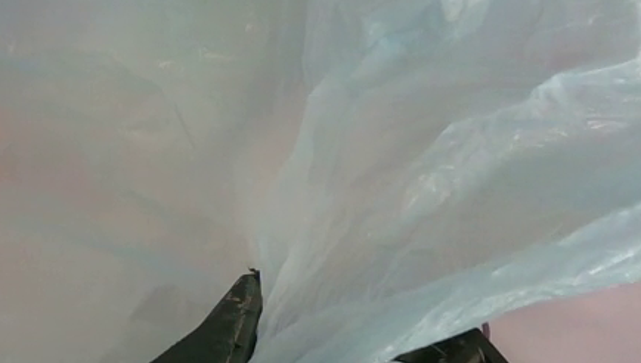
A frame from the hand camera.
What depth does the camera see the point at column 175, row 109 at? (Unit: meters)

The estimated depth of the point at column 175, row 109 from the camera is 0.269 m.

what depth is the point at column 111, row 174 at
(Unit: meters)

The camera sees the point at column 111, row 174 at a depth of 0.265 m.

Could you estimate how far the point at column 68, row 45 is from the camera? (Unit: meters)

The distance between the lens and the point at column 68, row 45 is 0.265 m.

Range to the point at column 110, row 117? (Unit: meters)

From the viewpoint of this photo, the point at column 110, row 117 is 0.266 m away.

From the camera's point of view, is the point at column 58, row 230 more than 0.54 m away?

no

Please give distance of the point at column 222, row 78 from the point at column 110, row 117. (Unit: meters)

Measured in 3D, the distance from the point at column 222, row 78 to the point at column 110, row 117 is 0.050 m.

